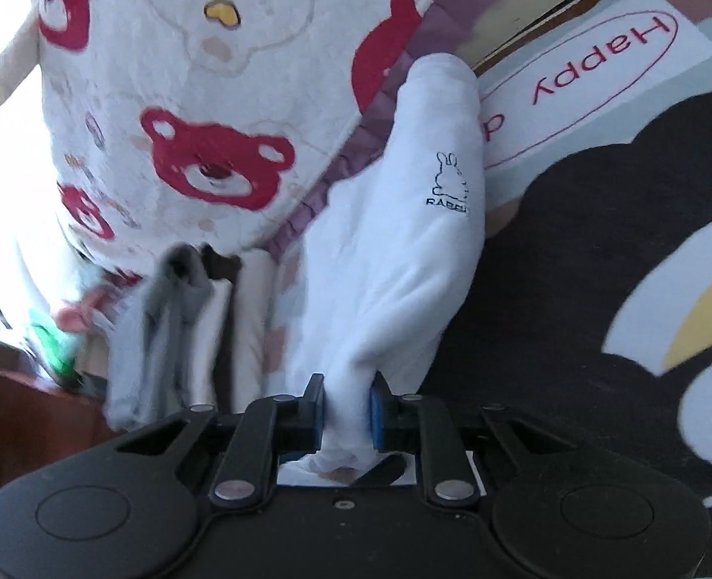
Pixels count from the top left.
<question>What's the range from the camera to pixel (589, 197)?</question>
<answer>18.3 cm</answer>
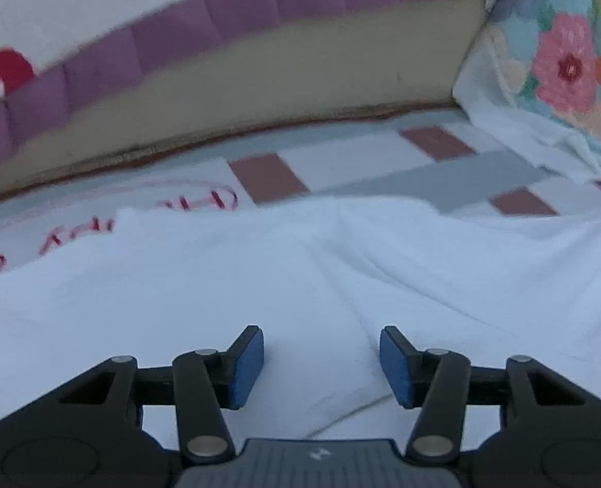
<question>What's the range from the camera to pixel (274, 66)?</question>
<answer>33.3 cm</answer>
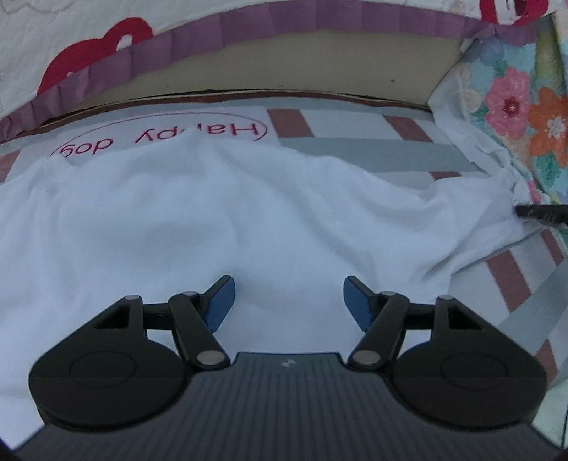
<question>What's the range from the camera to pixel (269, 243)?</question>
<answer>18.7 cm</answer>
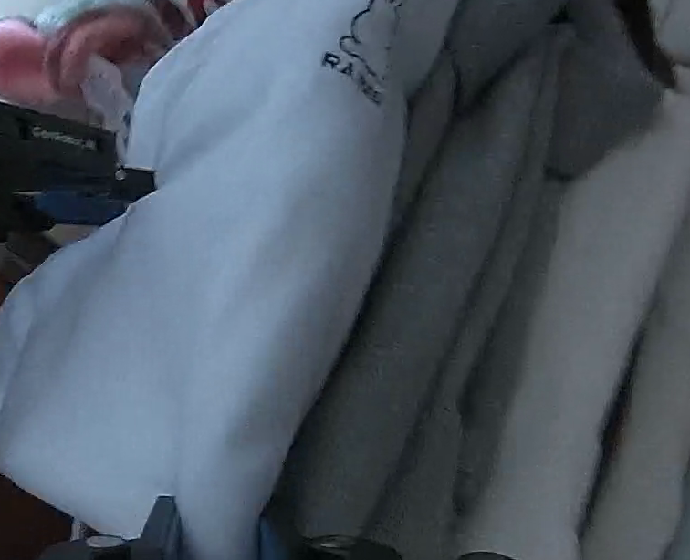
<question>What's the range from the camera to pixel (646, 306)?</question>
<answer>24.2 cm</answer>
